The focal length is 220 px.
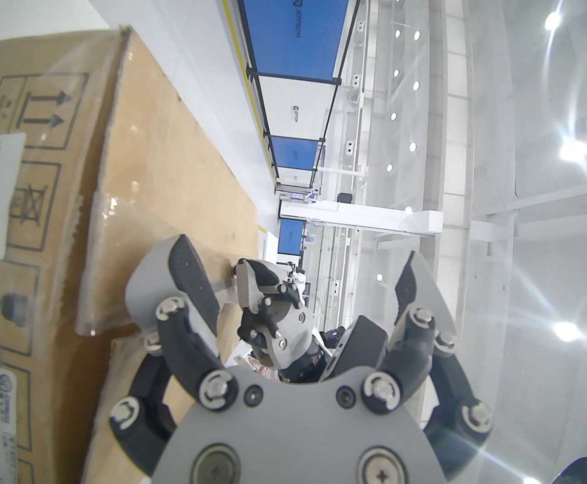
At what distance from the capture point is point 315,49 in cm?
217.3

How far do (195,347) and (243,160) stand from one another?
3.179 meters

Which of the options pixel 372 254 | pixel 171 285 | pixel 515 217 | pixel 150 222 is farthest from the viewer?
pixel 372 254

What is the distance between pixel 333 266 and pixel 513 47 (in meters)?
6.006

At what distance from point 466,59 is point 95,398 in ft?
22.029

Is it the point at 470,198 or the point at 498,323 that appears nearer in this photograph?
the point at 498,323

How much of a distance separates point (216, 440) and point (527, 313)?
182.49 inches

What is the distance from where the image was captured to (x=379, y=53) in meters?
5.783

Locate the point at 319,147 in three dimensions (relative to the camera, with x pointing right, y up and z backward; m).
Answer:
(0.355, 1.713, -3.943)

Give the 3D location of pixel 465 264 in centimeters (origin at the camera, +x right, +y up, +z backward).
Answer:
(335.6, -45.7, -433.5)

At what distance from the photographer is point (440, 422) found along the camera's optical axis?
6.4 centimetres

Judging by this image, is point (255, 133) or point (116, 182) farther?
point (255, 133)

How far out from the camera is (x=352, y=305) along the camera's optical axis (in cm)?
640.8

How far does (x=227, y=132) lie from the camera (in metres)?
2.281

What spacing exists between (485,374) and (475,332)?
71.9 centimetres

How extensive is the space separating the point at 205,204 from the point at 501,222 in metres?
5.064

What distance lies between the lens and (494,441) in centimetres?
303.8

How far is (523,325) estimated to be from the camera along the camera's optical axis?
9.962ft

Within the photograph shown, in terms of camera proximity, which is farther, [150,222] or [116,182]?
[150,222]

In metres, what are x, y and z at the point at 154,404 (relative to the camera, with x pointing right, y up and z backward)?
(-0.048, -0.053, -0.068)

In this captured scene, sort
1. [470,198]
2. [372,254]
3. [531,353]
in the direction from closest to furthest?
[531,353] < [470,198] < [372,254]

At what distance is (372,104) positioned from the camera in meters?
5.963

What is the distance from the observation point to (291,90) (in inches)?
109.12
